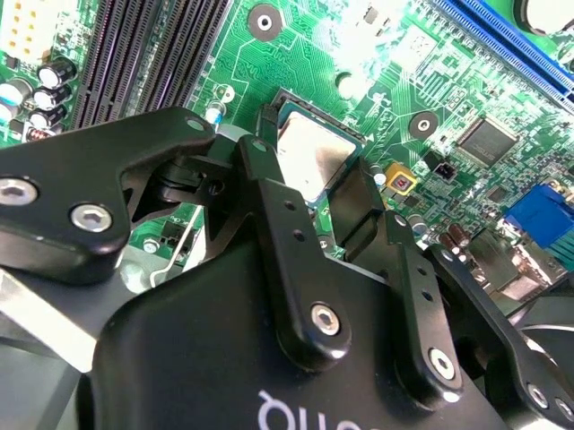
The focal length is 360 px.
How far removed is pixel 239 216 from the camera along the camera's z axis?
3.82 inches

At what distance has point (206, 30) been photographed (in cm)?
12.0

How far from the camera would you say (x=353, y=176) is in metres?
0.147

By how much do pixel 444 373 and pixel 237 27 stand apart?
12.1cm

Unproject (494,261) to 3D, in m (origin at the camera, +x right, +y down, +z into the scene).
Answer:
(0.099, 0.023, 0.167)

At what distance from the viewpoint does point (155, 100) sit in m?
0.135

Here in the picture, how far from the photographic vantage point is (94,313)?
0.062 metres

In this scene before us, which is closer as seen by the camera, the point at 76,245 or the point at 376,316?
the point at 76,245

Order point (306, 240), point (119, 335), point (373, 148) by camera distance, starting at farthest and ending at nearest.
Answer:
point (373, 148) → point (306, 240) → point (119, 335)

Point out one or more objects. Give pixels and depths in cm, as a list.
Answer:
- cpu [309, 154]: 14.6 cm

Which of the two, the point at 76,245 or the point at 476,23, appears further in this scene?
the point at 476,23

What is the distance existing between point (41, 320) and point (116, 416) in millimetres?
25

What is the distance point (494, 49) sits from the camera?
0.119 meters

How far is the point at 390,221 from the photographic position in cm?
12.3

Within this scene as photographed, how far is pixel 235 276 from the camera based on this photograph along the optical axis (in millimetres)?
74

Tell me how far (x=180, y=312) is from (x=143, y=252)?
14.7cm

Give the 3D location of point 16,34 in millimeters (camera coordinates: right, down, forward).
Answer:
(-87, -58, 114)

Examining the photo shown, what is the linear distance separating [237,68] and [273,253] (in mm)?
85
